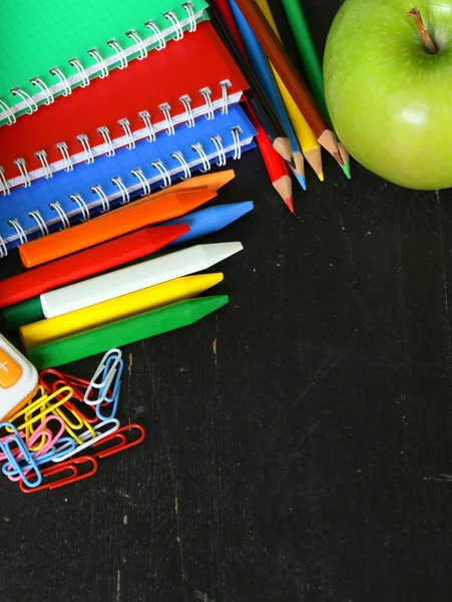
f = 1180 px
Along whichever side is longest, how long is the white paper clip at (90, 438), in centimetres? Just the number. Answer: 3.0
Jaw opening for the blue paper clip at (114, 392), in centimetres? Just the number. Answer: 0.7
In the real world, how wide is the paper clip at (60, 471), in centimetres? Just the number. Answer: 0.8
Can you tell whether the blue crayon at (209, 220) is broader than 2.2 centimetres? Answer: no
Along its longest axis, how long is the paper clip at (60, 471), in centimetres? Just the number. Answer: 3.2
